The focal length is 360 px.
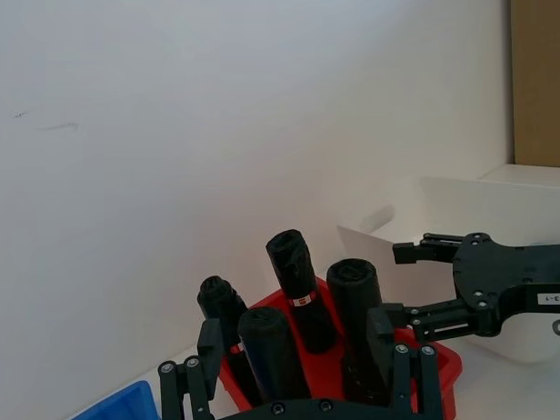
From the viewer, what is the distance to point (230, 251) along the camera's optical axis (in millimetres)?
545

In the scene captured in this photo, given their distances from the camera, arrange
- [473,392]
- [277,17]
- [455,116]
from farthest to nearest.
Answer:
[455,116], [277,17], [473,392]

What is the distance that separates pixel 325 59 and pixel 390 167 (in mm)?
235

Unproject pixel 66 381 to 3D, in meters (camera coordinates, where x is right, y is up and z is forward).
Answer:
(-0.275, -0.221, 0.459)

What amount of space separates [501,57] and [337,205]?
51.9 cm

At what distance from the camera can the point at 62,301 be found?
441 millimetres

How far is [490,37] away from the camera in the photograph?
0.742m

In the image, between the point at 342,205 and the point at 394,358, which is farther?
the point at 342,205

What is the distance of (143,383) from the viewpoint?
1.273 ft

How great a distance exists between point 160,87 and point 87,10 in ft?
0.364

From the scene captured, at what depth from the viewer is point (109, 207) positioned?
1.478 feet

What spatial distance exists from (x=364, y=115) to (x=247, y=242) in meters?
0.298

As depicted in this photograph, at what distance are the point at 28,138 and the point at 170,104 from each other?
16.5 centimetres

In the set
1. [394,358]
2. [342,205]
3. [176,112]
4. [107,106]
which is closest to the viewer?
[394,358]

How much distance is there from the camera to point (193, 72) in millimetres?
473

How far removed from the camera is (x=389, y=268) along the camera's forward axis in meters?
0.463

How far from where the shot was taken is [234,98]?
50.5 cm

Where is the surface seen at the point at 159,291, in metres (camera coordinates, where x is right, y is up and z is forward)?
(-0.169, -0.114, 0.501)

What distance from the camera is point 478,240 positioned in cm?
27.4

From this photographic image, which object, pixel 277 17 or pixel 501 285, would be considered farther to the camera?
pixel 277 17

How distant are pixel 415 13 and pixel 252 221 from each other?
18.63 inches

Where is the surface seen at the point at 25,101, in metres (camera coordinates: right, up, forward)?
(-0.281, 0.120, 0.390)

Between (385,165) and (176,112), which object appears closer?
(176,112)
